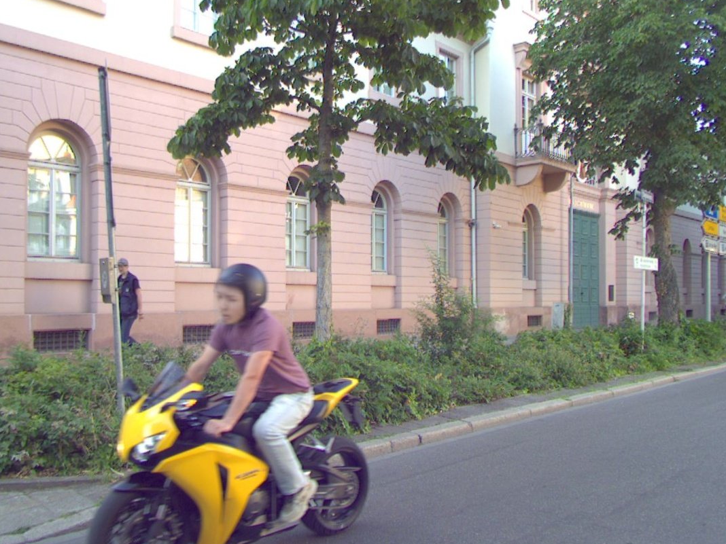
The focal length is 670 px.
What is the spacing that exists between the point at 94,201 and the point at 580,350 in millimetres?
9205

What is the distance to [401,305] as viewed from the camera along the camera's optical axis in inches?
742

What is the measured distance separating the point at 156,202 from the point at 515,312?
13002mm

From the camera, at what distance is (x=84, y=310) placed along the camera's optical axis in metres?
11.8

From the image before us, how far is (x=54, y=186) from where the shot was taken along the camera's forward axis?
1161 cm

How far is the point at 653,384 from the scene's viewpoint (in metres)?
12.6

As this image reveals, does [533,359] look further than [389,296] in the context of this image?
No

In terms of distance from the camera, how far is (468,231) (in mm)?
21316

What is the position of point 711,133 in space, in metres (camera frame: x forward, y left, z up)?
(15.81, -7.36, 2.85)

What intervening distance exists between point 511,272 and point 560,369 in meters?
10.8

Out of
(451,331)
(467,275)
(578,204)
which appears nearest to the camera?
(451,331)

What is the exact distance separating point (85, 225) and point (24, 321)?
2.14 meters

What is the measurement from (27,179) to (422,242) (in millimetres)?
11185

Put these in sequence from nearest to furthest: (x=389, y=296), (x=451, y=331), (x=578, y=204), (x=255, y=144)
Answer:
(x=451, y=331) < (x=255, y=144) < (x=389, y=296) < (x=578, y=204)

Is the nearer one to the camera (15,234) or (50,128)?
(15,234)

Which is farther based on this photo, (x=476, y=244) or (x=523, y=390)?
(x=476, y=244)

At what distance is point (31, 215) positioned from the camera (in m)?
11.3

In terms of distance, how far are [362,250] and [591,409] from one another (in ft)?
28.7

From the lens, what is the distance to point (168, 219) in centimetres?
1296

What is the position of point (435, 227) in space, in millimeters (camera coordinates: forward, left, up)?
(19968, -2012, 1233)

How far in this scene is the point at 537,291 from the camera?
23946 millimetres

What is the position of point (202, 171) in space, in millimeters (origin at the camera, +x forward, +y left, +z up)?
(14595, 3551, 2140)

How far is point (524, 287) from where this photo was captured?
74.6 feet
